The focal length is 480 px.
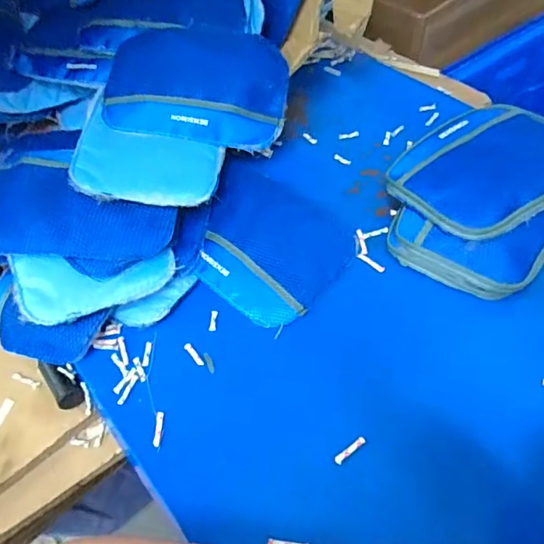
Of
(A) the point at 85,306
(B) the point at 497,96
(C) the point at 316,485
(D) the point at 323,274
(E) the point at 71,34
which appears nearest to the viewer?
(C) the point at 316,485

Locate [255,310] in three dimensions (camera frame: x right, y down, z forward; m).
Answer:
(-0.015, 0.036, 0.460)

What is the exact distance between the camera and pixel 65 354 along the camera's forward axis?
44.2 centimetres

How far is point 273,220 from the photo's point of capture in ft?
1.68

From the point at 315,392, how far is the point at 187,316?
0.14m

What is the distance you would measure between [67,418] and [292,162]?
14.46 inches

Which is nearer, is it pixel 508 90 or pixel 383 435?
pixel 383 435

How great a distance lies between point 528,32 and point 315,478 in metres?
1.04

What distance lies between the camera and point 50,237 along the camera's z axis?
17.93 inches

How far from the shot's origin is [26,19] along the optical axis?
2.039ft

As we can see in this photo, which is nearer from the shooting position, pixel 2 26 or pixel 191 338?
pixel 191 338

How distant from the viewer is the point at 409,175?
0.49 metres

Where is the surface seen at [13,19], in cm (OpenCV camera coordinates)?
(-33.1, -32.3, 61.8)

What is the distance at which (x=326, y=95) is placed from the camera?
66.4 cm

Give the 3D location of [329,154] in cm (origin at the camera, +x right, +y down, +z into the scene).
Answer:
(7.1, -14.5, 59.5)

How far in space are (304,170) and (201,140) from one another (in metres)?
0.13

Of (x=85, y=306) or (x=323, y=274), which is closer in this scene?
(x=85, y=306)

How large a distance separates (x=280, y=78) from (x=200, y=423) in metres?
0.39

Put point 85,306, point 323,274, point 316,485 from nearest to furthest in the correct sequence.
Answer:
point 316,485 → point 85,306 → point 323,274

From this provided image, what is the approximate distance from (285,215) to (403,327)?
0.17 metres

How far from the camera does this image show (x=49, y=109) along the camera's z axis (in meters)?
0.62

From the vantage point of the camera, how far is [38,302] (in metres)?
0.44

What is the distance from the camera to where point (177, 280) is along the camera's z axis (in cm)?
47.1
